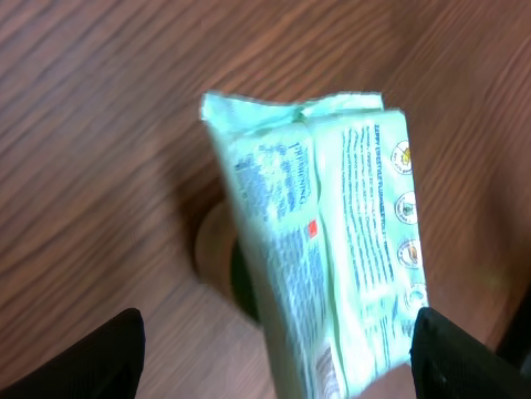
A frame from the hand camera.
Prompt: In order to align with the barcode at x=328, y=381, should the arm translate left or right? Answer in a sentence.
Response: Relative to my fingers, the barcode at x=328, y=381 is on my right.

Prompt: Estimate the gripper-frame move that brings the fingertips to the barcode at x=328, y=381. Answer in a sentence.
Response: In the tool frame, the offset from the fingertips to the barcode at x=328, y=381 is 0.021 m to the right, 0.044 m down and 0.017 m forward.

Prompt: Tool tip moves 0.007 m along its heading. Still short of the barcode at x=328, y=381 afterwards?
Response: yes

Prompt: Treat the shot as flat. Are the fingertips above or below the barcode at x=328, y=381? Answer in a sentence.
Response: The fingertips appear above the barcode at x=328, y=381 in the shot.

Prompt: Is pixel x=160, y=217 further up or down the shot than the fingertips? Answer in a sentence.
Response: In the shot, pixel x=160, y=217 appears further up.

